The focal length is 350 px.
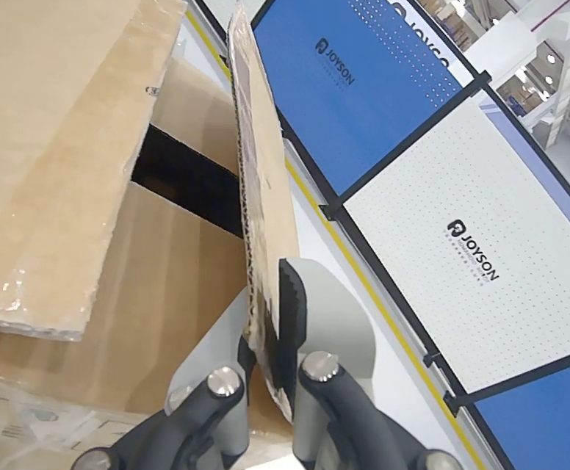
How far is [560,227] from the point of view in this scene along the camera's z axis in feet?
5.829

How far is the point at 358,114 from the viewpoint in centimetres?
233.5

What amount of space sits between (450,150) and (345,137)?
2.183 ft

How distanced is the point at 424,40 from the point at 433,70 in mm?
179

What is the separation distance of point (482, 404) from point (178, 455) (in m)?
2.468

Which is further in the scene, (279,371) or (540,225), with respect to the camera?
(540,225)

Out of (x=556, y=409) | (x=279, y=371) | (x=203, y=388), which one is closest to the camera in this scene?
(x=203, y=388)

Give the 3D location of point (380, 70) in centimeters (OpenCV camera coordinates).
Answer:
(57.0, -98.3, 223.4)

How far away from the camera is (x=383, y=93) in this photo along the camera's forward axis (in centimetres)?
224.1

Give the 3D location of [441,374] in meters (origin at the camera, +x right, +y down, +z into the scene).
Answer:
(0.964, 0.883, 2.124)

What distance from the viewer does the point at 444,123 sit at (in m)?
2.068

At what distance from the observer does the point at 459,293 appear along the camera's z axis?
2072 mm

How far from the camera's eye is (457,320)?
2085mm

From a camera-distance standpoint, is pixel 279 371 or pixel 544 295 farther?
pixel 544 295

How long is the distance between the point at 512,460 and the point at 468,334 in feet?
2.505

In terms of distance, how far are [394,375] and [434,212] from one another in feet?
3.209

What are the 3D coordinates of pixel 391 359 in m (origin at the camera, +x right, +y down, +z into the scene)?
(0.566, 0.697, 1.874)

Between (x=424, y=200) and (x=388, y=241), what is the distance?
0.341 metres

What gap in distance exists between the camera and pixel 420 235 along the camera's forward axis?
2.182 meters

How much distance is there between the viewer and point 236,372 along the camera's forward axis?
0.083 m

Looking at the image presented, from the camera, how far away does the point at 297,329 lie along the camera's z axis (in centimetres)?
9.7

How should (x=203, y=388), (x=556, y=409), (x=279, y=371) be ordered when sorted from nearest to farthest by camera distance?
(x=203, y=388), (x=279, y=371), (x=556, y=409)
